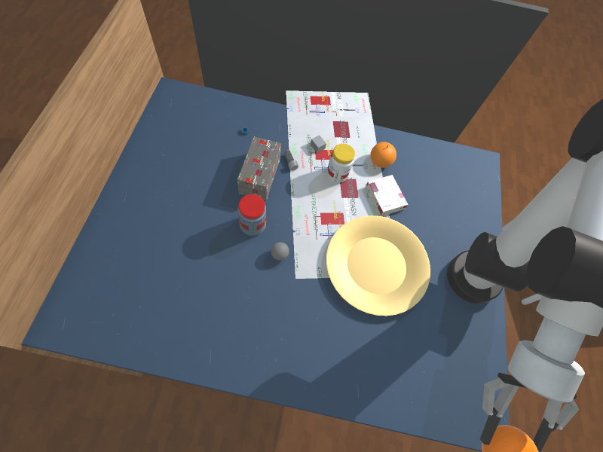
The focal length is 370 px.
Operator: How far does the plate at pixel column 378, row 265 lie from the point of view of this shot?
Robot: 908 mm
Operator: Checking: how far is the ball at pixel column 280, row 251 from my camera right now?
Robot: 861 mm
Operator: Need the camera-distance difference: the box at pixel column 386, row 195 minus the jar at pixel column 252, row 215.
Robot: 142 mm
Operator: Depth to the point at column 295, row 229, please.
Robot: 934 mm
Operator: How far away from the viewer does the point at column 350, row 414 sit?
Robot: 765 mm
